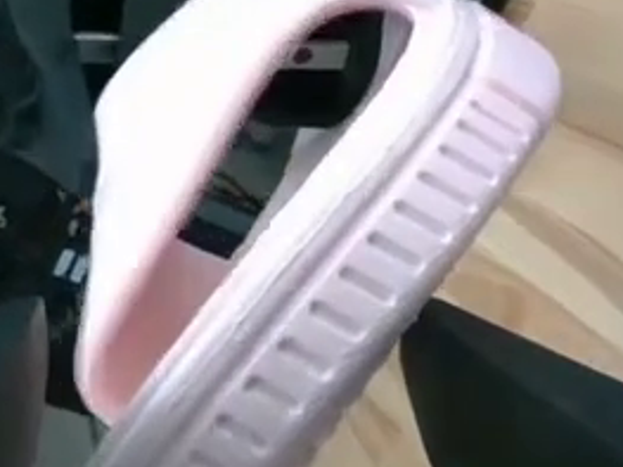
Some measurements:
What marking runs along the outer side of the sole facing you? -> A row of short, evenly spaced grooves runs along it.
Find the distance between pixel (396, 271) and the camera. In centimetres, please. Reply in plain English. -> It's roughly 9.8 cm from the lens.
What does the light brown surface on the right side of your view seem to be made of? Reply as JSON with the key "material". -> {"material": "wood"}
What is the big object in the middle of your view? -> It is a pale pink slide sandal.
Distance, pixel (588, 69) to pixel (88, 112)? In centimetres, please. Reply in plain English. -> I get 44.3 cm.
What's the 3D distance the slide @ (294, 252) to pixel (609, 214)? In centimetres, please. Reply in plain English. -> I'd say 44.1 cm.
